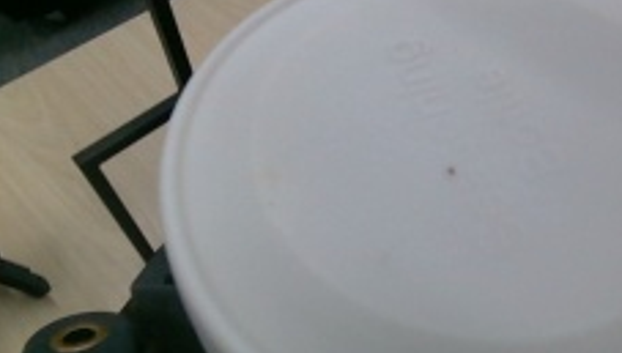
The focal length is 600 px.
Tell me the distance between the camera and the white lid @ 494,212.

0.066m.

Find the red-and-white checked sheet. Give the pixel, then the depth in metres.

There isn't a red-and-white checked sheet in this view.

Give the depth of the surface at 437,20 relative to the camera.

0.086m.

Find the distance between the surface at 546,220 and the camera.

0.065m.

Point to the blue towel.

I can't spot any blue towel.

